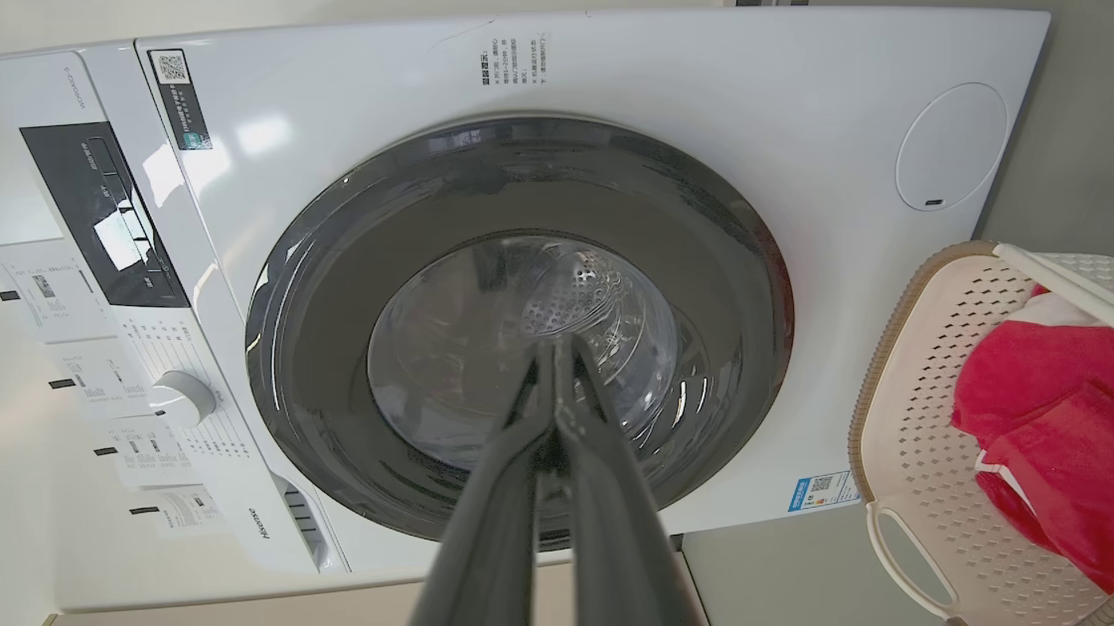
The physical width of the white dial comes out to 5.5 cm.
In this image, the depth of the white dial is roughly 45.8 cm.
